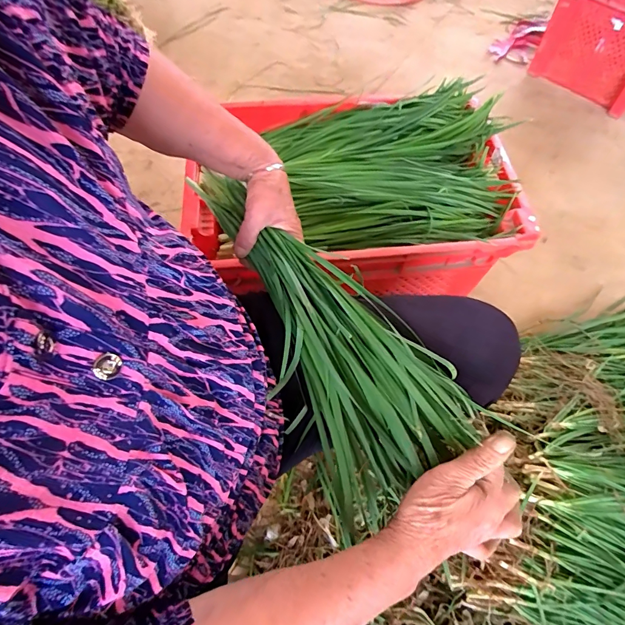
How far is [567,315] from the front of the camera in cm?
93.4

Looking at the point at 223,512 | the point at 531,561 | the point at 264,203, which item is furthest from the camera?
the point at 531,561

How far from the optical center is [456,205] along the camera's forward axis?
0.72 metres

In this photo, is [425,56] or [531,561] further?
[425,56]

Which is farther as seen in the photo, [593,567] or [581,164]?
[581,164]

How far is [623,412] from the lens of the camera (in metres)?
0.74

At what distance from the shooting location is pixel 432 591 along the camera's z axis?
599 mm

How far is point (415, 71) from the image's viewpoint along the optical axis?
5.091 ft

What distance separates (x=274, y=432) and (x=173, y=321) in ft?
0.55

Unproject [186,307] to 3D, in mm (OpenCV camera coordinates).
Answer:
(-92, -2, 279)

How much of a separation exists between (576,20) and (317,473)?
171.0 cm

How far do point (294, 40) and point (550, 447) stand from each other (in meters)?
1.71

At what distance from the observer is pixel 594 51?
53.51 inches

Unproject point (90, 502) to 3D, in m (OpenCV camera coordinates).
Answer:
(-0.114, 0.099, 0.188)

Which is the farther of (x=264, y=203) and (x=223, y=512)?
(x=264, y=203)

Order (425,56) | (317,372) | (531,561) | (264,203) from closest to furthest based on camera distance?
1. (317,372)
2. (264,203)
3. (531,561)
4. (425,56)

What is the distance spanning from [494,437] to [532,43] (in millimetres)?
1932

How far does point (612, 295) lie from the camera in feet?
3.27

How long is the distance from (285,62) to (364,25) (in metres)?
0.47

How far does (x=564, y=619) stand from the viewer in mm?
547

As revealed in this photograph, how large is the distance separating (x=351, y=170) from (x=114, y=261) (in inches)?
23.22

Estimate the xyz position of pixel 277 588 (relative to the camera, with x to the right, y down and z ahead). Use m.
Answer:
(-0.026, 0.203, 0.257)

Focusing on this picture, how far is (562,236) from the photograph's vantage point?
3.609 ft
